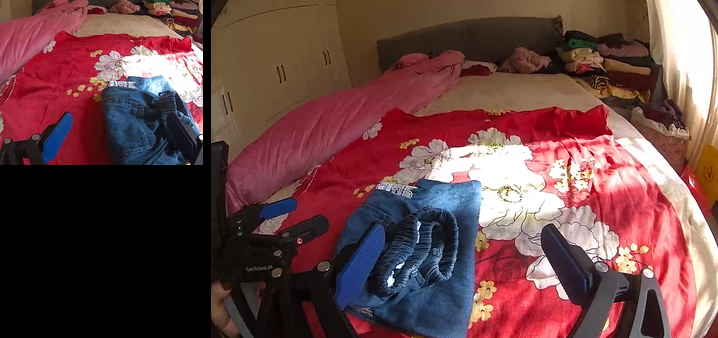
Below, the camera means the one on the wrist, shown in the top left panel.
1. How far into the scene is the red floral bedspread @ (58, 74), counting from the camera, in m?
0.337 meters.
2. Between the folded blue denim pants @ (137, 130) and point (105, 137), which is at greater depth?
Point (105, 137).
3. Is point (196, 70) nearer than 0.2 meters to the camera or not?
No.
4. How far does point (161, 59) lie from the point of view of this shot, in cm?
40.5 centimeters.
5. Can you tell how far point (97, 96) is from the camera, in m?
0.275 meters.
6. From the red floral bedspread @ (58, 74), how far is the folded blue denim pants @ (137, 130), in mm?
273 millimeters.
